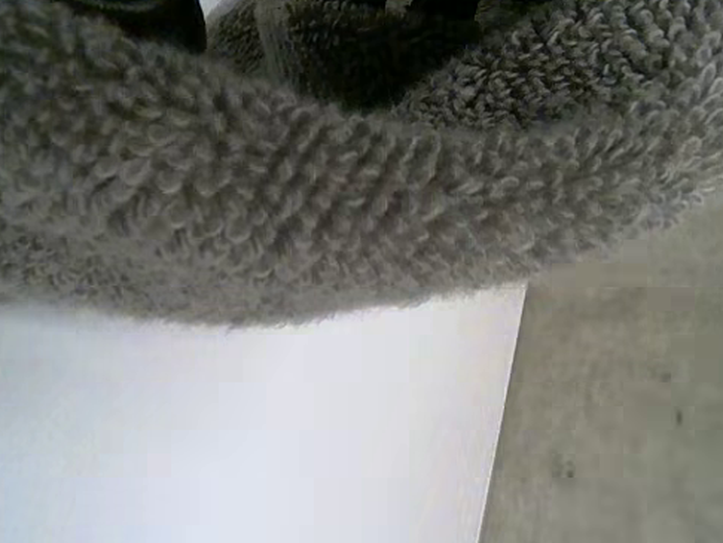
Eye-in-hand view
What is the distance between the camera and the spot at <518, 491>?
About 61.5 centimetres.

What is the distance between the spot at <658, 383> and the spot at <554, 307>, measured point to point?
roughly 12.9 centimetres

How far away does the spot at <717, 211> sit from the point where this was shot?
Estimated at 60.0 centimetres.

Which would the camera see as farther away: the spot at <638, 531> or the spot at <554, 307>?
That's the spot at <554, 307>.

